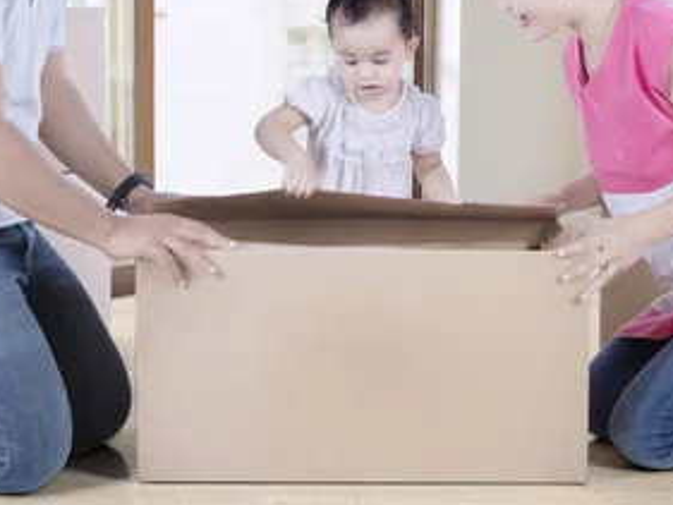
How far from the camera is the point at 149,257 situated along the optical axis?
205cm

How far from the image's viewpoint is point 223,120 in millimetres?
3955

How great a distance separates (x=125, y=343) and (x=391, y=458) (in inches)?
39.6

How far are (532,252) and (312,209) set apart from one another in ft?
1.03

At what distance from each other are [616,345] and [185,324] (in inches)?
26.2

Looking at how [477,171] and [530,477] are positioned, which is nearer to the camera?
[530,477]

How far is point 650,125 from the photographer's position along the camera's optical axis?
86.4 inches

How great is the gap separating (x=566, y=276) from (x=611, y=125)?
24 cm

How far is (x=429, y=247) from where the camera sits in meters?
2.28

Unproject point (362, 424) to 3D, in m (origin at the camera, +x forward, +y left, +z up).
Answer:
(2.15, -0.03, -0.20)

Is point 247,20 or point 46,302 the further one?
point 247,20

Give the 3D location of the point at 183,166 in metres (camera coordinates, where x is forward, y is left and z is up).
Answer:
(3.90, 0.33, 0.18)

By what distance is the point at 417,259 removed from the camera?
2.10m

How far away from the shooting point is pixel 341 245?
92.3 inches

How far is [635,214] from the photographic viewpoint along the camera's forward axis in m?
2.09

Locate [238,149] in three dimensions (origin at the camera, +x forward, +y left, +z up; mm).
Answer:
(4006, 215, 226)

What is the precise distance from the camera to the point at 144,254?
2.04 metres

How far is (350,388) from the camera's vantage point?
2145 millimetres

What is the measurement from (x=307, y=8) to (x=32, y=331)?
6.81ft

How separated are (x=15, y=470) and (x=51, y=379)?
0.36ft

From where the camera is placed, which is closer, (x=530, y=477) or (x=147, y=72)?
(x=530, y=477)
